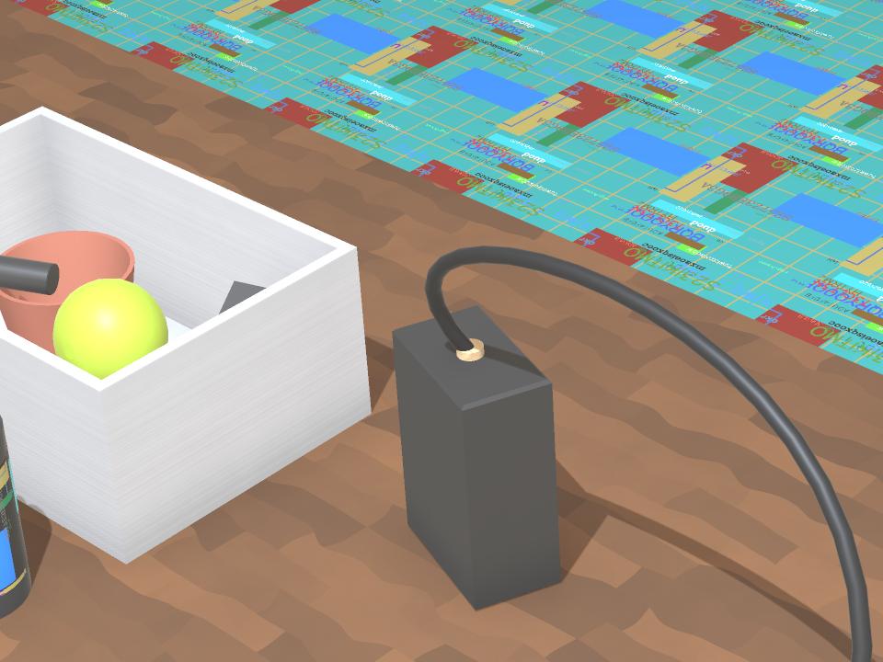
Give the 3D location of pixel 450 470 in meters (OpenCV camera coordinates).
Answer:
(0.005, 0.076, 1.444)

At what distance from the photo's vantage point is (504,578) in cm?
146.9

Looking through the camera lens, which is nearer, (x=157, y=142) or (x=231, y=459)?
(x=231, y=459)

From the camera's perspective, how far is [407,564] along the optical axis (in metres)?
1.51

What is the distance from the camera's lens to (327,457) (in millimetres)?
1608

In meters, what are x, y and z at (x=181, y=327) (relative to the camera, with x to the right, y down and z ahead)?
(-0.171, -0.002, 1.740)

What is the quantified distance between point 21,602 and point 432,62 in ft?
6.69

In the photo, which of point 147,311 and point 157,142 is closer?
point 147,311

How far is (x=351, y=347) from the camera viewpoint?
1.61m

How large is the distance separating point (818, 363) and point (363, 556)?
13.15 inches

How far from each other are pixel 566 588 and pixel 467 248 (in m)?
0.24

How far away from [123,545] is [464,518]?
0.692 feet

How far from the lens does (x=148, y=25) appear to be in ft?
11.85

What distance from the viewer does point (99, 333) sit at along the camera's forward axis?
1556 millimetres

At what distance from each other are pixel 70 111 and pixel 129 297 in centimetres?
48.7

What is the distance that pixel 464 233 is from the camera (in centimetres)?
182.8

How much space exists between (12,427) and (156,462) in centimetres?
9.8

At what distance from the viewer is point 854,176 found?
3141 millimetres

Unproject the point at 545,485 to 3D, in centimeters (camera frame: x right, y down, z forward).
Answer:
(5.7, 8.5, 144.9)

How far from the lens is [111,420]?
148.0 centimetres

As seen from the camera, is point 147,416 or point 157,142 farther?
point 157,142
